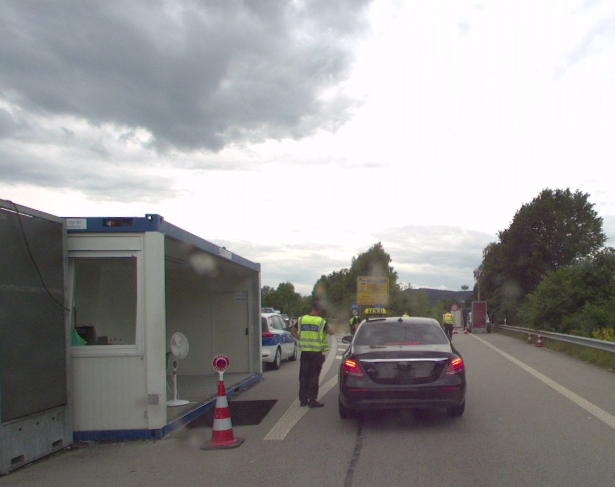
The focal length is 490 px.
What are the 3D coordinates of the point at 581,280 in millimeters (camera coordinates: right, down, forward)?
(13102, 1587, 21428)

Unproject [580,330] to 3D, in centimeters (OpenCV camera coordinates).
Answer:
(1105, 339, 1793)

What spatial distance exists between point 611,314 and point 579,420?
14784 millimetres

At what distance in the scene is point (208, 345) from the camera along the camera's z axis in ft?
41.3

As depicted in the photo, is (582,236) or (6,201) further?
(582,236)

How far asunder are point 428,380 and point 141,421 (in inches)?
144

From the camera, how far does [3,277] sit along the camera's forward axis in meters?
5.66

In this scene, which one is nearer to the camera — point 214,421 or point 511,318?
point 214,421

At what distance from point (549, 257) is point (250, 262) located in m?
34.9

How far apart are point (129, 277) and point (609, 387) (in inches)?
398

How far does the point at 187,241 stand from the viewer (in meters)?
7.80

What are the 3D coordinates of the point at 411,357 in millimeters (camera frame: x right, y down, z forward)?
(1365, 1450, 6171)

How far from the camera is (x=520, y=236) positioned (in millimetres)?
39119

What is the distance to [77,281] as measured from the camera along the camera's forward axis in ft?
23.6

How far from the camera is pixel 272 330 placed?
14.2 meters

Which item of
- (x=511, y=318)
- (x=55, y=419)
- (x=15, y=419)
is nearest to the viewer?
(x=15, y=419)

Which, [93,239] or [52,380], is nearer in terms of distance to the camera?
[52,380]

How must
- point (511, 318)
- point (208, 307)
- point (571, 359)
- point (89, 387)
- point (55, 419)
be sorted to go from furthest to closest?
point (511, 318), point (571, 359), point (208, 307), point (89, 387), point (55, 419)

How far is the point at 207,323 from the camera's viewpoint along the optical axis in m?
12.7

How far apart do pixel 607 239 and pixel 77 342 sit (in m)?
41.3

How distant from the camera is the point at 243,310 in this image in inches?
500

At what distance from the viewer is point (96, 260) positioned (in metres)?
7.21

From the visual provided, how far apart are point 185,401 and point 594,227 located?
39217 mm
